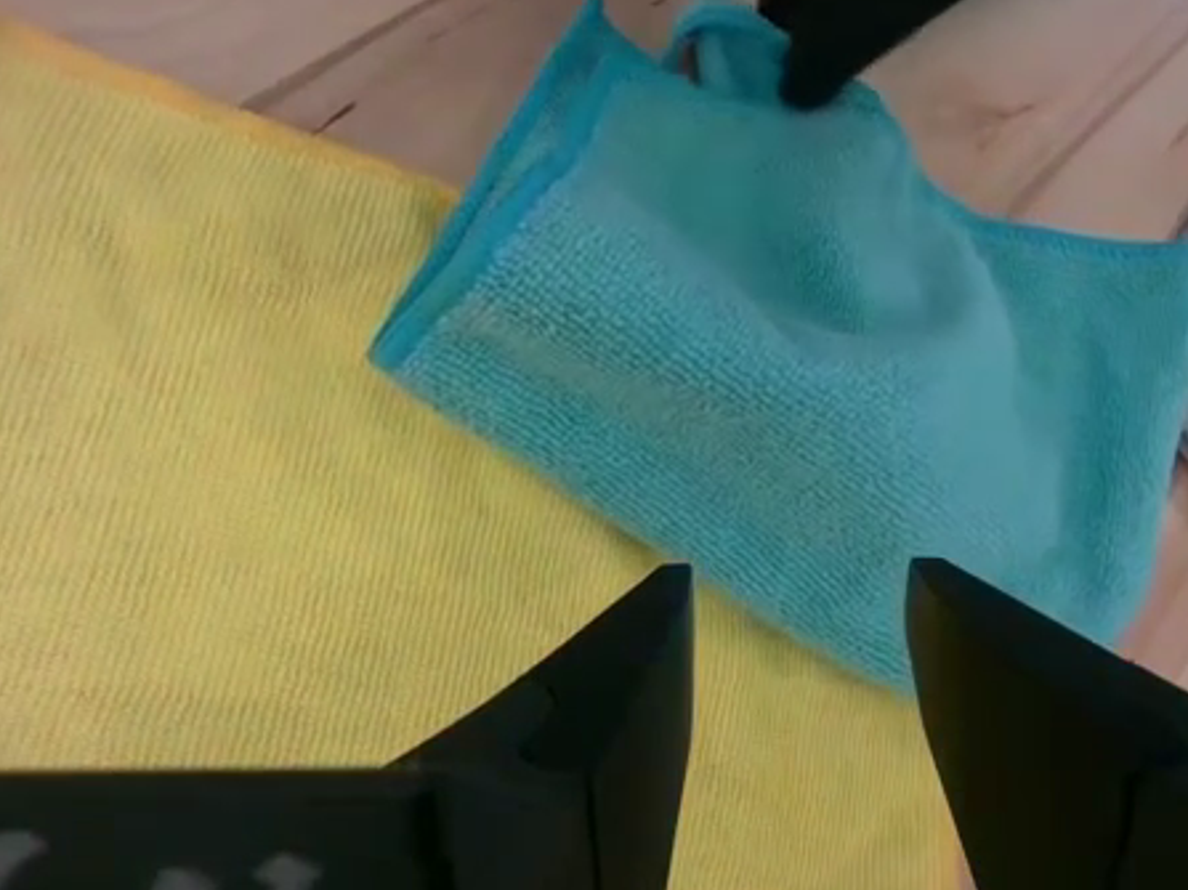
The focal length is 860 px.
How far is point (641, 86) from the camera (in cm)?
21.6
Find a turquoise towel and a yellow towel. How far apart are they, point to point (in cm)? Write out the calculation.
Turquoise towel: pixel (843, 378), depth ≈ 19.7 cm
Yellow towel: pixel (211, 564), depth ≈ 18.0 cm
Difference across the image ≈ 14.1 cm
Depth difference = 19.7 - 18.0 = 1.7 cm
Distance = sqrt(difference across the image^2 + depth difference^2) = sqrt(14.1^2 + 1.7^2) = 14.2 cm
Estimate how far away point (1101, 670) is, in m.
0.073
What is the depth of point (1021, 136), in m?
0.295
